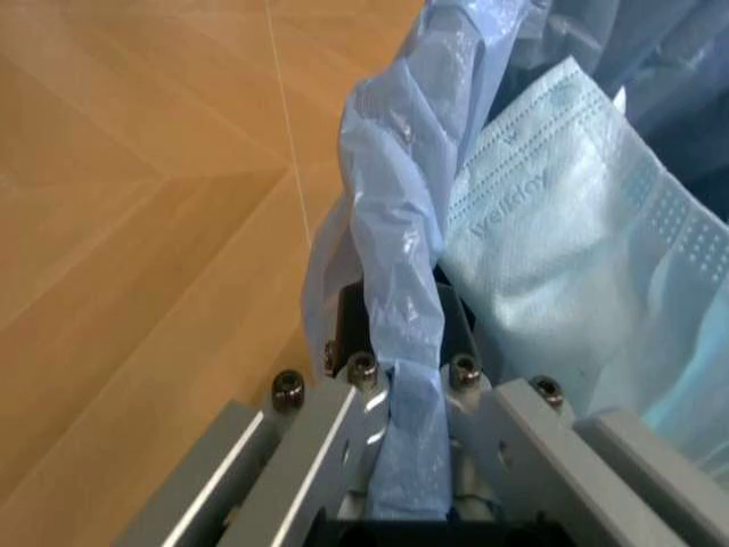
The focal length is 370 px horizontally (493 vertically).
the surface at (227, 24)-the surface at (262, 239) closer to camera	The surface at (262, 239).
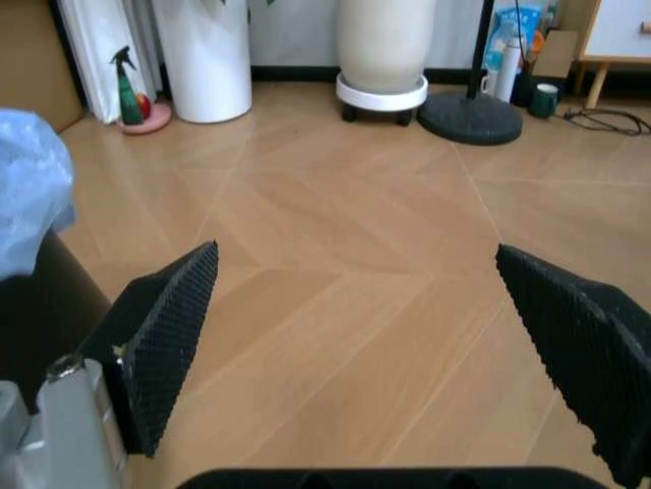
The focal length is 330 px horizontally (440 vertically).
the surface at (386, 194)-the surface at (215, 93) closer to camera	The surface at (386, 194).
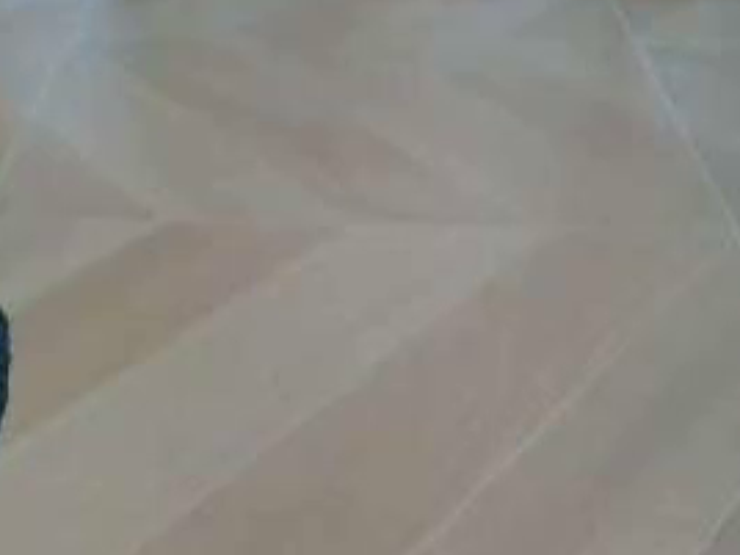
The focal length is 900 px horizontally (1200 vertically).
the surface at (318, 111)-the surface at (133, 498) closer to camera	The surface at (133, 498).
